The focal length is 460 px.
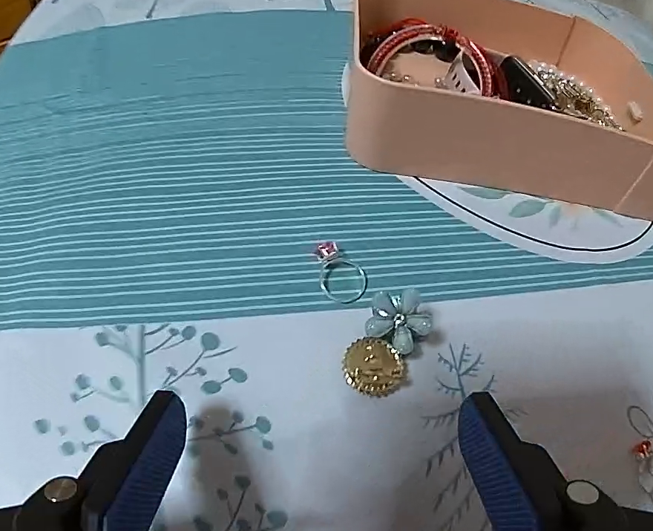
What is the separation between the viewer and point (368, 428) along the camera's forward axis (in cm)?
13.4

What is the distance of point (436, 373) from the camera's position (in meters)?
0.146

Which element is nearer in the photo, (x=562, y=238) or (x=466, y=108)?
(x=466, y=108)

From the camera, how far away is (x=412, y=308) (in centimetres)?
15.6

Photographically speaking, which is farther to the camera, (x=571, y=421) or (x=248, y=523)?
(x=571, y=421)

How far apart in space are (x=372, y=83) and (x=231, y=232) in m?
0.077

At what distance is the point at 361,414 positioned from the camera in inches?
5.36

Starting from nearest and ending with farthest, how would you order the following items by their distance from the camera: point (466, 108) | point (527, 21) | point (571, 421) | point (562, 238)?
point (571, 421)
point (466, 108)
point (562, 238)
point (527, 21)

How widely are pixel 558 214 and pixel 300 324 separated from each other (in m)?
0.131

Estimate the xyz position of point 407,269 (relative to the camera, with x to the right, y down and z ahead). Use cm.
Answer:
(3.0, 0.1, 16.8)

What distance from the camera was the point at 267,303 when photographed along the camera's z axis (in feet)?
0.508

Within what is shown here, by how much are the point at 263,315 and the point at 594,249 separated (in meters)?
0.149

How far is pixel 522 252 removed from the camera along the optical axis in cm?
17.8

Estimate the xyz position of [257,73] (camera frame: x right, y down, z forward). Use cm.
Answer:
(-3.7, -10.4, 23.1)

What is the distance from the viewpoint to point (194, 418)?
131mm

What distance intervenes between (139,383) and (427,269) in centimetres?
11.0

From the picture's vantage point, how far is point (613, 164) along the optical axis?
0.174 m

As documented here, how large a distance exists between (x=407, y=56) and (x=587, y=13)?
29.4 centimetres

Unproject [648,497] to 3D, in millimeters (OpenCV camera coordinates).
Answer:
(121, 84, 122)

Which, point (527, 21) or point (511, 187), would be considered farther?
point (527, 21)

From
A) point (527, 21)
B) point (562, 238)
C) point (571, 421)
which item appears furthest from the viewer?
point (527, 21)

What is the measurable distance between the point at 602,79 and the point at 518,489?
0.902 feet

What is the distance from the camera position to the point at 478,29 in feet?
0.817
